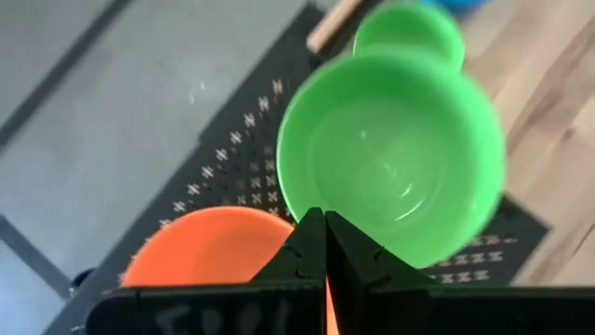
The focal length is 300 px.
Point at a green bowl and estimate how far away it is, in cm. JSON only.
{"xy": [391, 157], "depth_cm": 20.5}
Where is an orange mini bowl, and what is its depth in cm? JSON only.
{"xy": [214, 247], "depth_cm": 19.0}
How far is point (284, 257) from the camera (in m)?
0.070
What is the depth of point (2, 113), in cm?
130.7
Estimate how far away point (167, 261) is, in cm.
16.8
